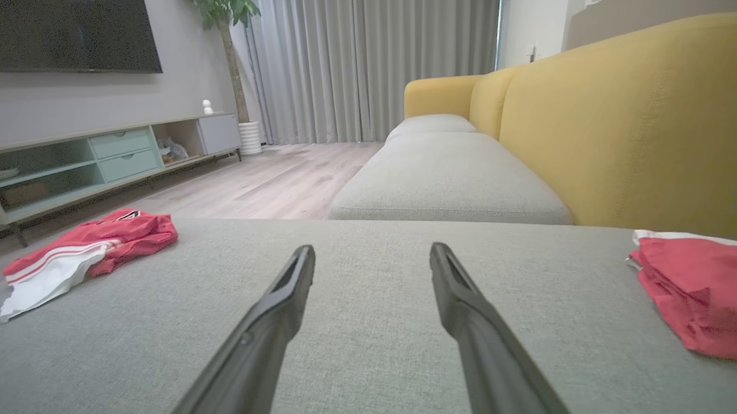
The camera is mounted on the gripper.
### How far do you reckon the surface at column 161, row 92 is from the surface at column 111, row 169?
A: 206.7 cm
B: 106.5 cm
B

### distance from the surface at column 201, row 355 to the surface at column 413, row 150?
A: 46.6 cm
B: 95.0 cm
B

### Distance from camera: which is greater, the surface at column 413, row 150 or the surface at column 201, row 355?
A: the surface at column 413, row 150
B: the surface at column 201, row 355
A

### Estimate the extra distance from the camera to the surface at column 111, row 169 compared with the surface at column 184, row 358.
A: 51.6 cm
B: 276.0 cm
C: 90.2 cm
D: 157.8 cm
D

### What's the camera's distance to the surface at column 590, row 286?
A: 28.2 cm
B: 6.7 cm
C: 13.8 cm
A

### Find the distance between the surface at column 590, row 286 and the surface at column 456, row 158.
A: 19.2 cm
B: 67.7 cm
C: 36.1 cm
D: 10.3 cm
B

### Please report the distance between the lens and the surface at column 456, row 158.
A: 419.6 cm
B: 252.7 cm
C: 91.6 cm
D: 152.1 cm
C

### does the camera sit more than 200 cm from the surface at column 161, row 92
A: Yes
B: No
A

